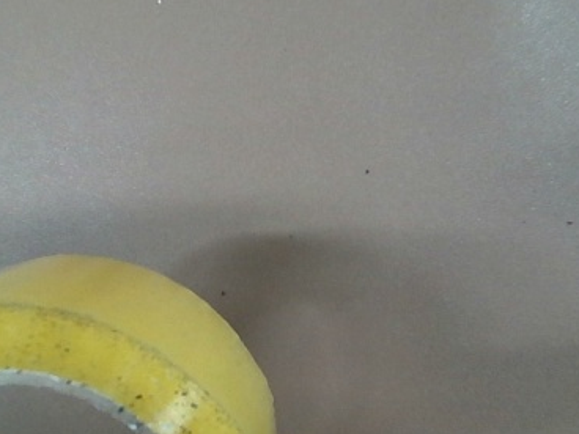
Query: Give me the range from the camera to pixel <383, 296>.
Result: 9.1 in
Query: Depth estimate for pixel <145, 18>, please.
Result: 9.2 in
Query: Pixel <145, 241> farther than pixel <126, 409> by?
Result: 4.6 in
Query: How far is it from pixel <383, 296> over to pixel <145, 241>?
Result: 3.8 in
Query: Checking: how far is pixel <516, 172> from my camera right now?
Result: 8.8 in
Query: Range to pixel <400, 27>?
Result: 8.8 in
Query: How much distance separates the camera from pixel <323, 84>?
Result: 9.0 in
